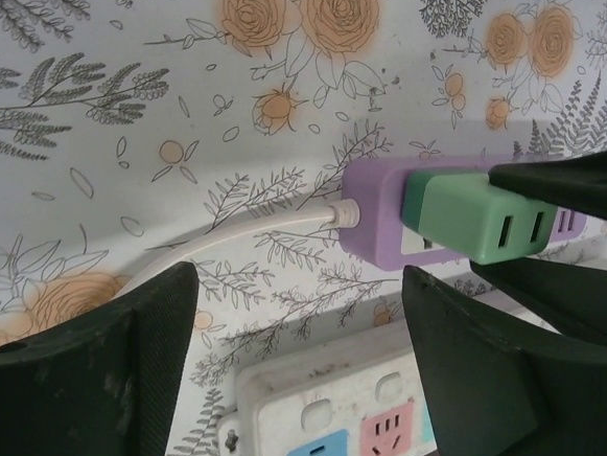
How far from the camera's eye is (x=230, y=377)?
7.99 inches

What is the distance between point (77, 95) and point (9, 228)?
0.05 metres

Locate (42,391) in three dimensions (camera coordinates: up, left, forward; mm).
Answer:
(-25, 39, 61)

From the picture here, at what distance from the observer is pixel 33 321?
156 millimetres

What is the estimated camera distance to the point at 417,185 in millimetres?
174

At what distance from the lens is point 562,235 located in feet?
0.81

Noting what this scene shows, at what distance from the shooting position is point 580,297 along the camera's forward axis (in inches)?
5.91

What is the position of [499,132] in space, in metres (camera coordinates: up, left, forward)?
(0.057, -0.117, 0.244)

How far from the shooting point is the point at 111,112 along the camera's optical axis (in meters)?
0.15

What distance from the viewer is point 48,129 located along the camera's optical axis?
0.14 meters

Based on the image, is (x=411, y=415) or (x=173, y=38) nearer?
(x=173, y=38)

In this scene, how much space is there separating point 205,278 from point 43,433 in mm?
120

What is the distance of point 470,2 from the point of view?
210 mm

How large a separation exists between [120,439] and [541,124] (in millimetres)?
279

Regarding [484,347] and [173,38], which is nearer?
[484,347]

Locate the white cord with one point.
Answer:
[248,229]

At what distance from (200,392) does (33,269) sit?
9.4 cm

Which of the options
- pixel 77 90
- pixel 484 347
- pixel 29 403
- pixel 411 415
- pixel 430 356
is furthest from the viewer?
pixel 411 415
